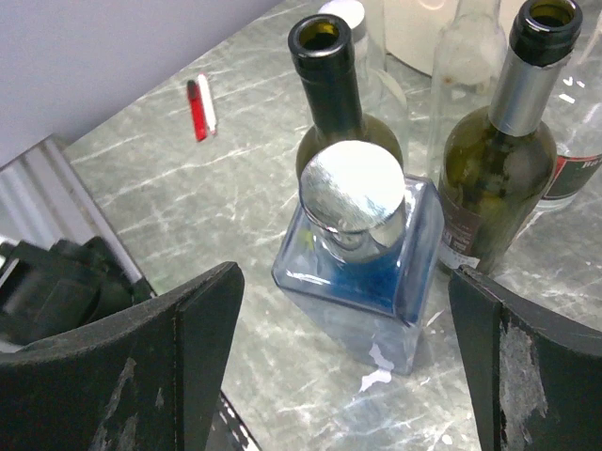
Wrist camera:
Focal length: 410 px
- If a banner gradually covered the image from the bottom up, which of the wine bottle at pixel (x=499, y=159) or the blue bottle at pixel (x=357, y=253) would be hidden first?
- The blue bottle
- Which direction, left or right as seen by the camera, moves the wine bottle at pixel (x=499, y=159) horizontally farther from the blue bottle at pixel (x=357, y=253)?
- Right
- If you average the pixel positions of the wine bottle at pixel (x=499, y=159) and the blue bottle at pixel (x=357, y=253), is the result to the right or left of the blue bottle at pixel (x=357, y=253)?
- Right
